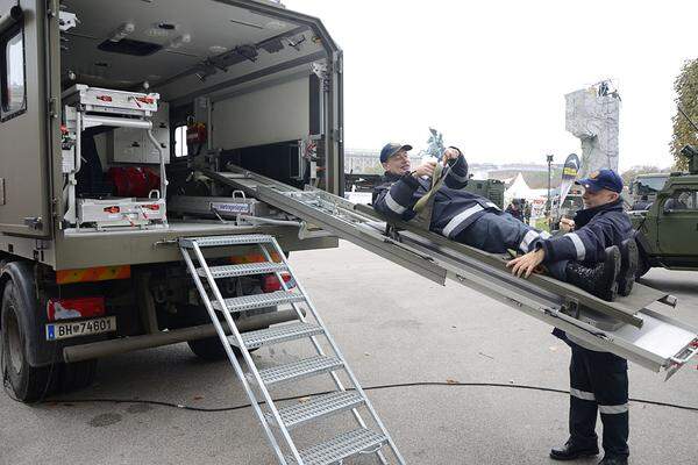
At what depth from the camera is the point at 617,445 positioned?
3.39m

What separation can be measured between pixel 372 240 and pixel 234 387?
2.04m

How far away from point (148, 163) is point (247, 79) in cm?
257

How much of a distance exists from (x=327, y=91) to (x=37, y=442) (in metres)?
3.80

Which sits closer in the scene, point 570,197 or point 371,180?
point 371,180

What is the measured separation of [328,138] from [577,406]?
3.30 m

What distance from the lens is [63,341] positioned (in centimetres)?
436

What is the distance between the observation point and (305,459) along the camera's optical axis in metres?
3.04

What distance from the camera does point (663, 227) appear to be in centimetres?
1039

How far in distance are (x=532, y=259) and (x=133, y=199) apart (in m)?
2.94

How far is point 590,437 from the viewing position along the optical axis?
3.67 m

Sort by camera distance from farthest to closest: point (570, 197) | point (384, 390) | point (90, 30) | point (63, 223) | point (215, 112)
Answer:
point (570, 197) → point (215, 112) → point (90, 30) → point (384, 390) → point (63, 223)

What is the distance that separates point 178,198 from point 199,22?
192cm

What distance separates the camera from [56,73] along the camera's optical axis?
3.82 meters

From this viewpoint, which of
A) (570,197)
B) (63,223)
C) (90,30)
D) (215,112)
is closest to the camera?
(63,223)

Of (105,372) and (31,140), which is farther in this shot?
(105,372)

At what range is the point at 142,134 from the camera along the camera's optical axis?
816cm

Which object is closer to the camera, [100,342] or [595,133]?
[100,342]

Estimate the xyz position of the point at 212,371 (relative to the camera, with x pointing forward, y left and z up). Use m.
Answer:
(5.52, 1.32, -1.35)

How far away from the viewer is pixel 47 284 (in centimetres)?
440

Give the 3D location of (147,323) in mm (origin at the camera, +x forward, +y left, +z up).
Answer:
(4641, 1645, -744)

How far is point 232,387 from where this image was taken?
506 cm

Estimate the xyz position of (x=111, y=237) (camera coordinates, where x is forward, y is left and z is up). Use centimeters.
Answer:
(402, 168, -4)
